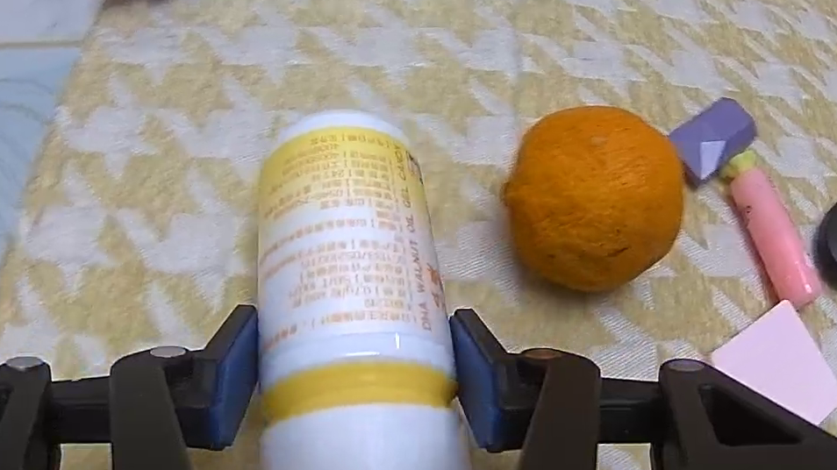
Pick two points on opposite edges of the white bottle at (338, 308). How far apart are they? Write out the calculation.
Physical size: about 4.1 cm
Opposite edges: (258, 310), (447, 307)
Size in the image = sqrt((447 - 258)^2 + (310 - 307)^2) = 189 px
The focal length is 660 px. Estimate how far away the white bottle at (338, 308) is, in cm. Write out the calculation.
Distance from the camera = focal length * physical size / size in the image = 660 * 4.1 / 189 = 14.3 cm
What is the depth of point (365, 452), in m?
0.111
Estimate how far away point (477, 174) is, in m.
0.217
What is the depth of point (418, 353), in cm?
12.6
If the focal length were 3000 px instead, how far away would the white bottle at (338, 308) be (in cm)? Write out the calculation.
Distance from the camera = focal length * physical size / size in the image = 3000 * 4.1 / 189 = 65.1 cm
